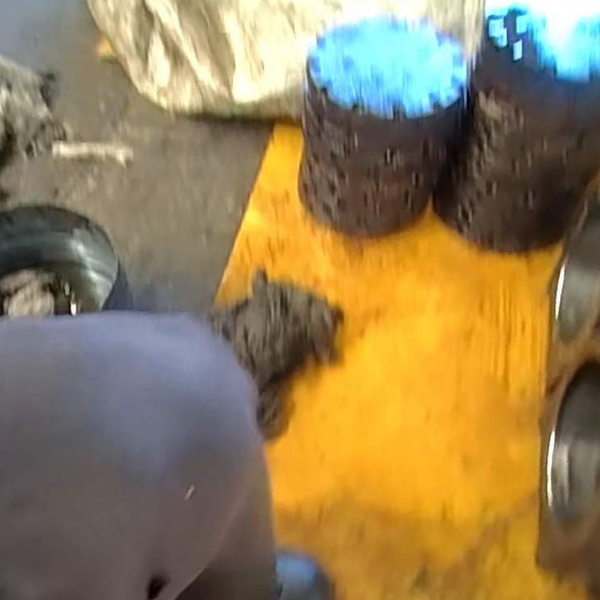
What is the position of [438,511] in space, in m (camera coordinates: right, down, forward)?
(0.157, 0.240, 0.685)

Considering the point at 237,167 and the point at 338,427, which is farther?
the point at 237,167

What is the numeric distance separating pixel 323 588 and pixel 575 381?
33.9cm

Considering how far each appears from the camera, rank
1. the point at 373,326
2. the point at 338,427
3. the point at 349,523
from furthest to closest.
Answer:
1. the point at 373,326
2. the point at 338,427
3. the point at 349,523

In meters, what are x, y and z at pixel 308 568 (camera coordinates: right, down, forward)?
(0.009, 0.273, 0.614)

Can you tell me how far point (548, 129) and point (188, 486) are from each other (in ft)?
2.203

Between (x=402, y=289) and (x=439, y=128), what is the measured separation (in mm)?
222

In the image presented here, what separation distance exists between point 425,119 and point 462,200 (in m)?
0.163

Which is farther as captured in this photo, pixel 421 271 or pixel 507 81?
pixel 421 271

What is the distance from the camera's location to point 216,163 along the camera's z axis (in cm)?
97.8

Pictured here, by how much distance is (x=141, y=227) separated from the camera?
3.055ft

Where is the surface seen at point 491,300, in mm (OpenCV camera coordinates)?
(265, 1, 842)

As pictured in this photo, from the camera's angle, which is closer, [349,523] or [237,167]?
[349,523]

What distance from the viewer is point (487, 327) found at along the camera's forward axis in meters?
0.820

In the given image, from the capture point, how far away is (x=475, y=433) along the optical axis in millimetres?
741

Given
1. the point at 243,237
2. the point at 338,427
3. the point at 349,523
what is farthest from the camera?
the point at 243,237

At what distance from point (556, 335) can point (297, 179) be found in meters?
0.428

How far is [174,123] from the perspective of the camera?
0.984m

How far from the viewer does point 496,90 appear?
76.0cm

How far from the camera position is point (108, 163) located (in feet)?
3.173

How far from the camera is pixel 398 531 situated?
2.217 feet

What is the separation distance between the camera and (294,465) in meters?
0.718

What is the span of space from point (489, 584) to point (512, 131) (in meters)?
0.528
